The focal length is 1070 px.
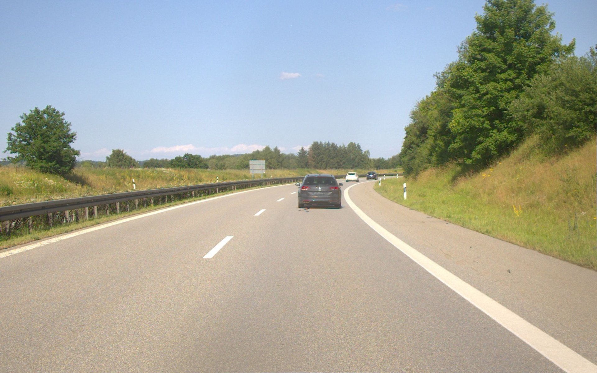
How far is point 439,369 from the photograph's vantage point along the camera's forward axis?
8.28m

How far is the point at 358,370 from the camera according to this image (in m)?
8.24

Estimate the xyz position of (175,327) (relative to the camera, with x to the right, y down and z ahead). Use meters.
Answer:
(-1.18, 1.39, 10.33)

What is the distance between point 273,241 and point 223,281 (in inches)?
321

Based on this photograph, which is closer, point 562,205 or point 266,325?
point 266,325

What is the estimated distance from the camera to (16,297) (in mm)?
12729

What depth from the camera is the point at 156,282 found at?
14382 mm

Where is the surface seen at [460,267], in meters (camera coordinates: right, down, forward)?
(2.58, 1.34, 16.81)

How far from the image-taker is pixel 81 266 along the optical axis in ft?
54.2

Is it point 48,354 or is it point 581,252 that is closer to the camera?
point 48,354

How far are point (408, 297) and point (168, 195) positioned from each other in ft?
115

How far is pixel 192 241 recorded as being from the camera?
879 inches

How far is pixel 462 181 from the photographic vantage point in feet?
232

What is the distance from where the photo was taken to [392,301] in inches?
490

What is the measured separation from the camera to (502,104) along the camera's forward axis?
62640 millimetres

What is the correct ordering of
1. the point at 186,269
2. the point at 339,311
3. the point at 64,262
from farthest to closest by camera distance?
the point at 64,262 → the point at 186,269 → the point at 339,311

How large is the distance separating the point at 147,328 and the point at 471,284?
5575 mm

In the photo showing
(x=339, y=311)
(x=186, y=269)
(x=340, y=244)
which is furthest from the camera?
(x=340, y=244)

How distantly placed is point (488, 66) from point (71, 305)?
5548 centimetres

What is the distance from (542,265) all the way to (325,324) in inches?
307

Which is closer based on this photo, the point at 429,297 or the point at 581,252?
the point at 429,297

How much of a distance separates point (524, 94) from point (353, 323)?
175ft

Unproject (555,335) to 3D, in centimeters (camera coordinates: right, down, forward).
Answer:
(241, 142, 995)
